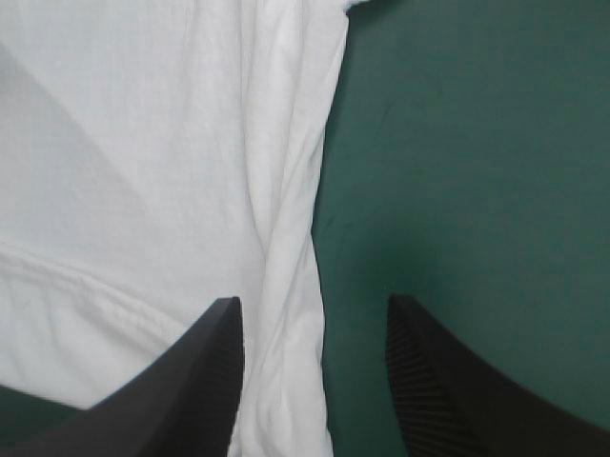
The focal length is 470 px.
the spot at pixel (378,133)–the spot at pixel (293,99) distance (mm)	64
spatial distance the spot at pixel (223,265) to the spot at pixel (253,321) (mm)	45
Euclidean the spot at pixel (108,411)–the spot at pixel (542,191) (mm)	297
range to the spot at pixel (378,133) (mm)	325
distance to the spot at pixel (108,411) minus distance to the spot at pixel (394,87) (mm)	-254
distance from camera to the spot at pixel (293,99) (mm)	327
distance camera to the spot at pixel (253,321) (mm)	329
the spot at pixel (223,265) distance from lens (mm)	338
